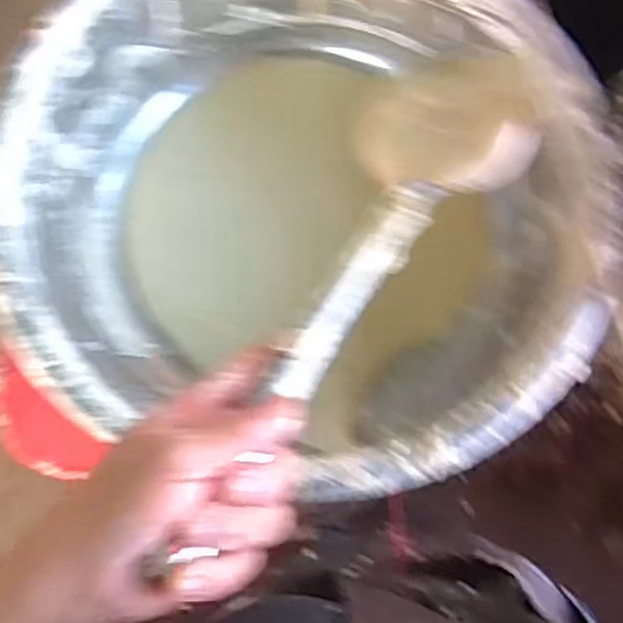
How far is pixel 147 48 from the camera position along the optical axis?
786mm

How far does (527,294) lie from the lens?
0.706 m

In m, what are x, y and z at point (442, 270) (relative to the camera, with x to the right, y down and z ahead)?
(0.147, -0.047, 0.801)

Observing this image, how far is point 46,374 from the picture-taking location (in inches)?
23.15

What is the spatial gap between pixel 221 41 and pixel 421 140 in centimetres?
45.9

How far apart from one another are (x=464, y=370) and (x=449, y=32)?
37.3 cm

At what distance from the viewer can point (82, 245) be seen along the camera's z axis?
2.529ft

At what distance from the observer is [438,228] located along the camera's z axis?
0.790 meters

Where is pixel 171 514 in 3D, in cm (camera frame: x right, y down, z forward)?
(-5.3, 7.6, 28.1)

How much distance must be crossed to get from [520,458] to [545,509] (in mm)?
95

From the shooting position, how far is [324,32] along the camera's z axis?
82.6 cm

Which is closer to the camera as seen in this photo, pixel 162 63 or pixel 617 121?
pixel 617 121

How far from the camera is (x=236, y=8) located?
0.808m

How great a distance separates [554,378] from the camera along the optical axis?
0.596 meters

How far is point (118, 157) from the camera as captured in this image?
0.803m

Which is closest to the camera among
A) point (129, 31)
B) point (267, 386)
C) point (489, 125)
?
point (267, 386)

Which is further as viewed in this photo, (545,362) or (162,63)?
(162,63)

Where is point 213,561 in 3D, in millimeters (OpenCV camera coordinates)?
(-38, 97, 289)

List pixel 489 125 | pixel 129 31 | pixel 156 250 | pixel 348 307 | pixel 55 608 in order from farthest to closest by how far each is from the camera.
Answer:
pixel 156 250 → pixel 129 31 → pixel 489 125 → pixel 348 307 → pixel 55 608

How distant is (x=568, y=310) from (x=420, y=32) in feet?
1.194

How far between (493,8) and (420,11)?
0.095 metres

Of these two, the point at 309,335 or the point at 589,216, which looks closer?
the point at 309,335

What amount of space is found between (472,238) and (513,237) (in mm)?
44
